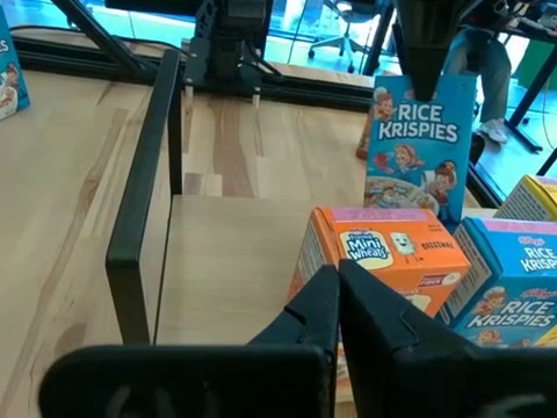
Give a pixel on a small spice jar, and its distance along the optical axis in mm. small spice jar not visible
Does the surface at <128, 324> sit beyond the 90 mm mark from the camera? yep
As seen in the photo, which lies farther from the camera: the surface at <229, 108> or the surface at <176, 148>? the surface at <229, 108>
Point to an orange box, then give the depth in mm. <390, 250>, 176 mm
